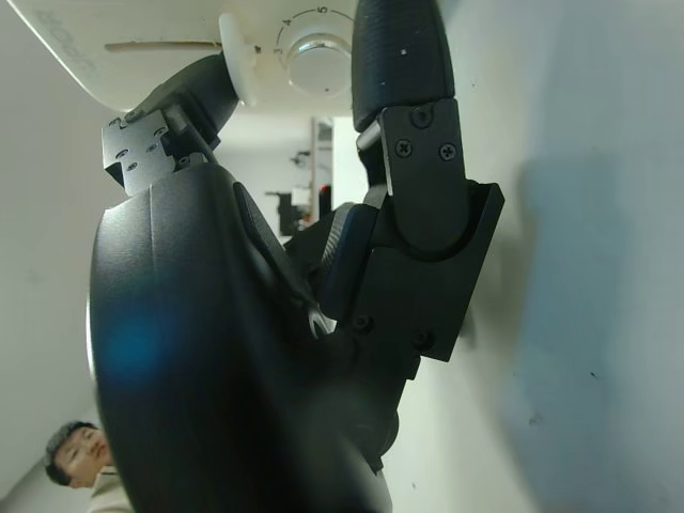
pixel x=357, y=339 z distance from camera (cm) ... 7.6
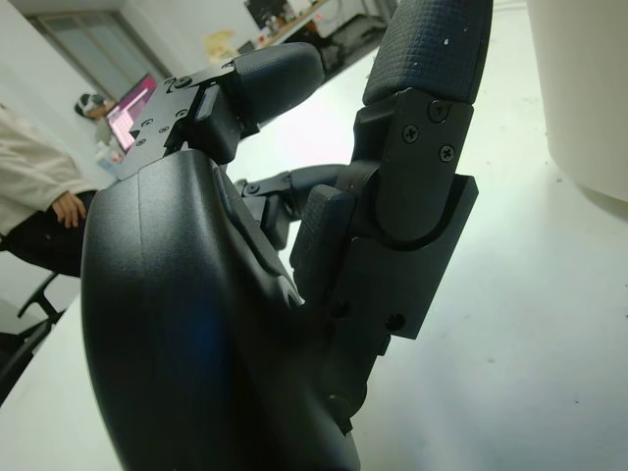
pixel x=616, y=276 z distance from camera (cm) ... 10.4
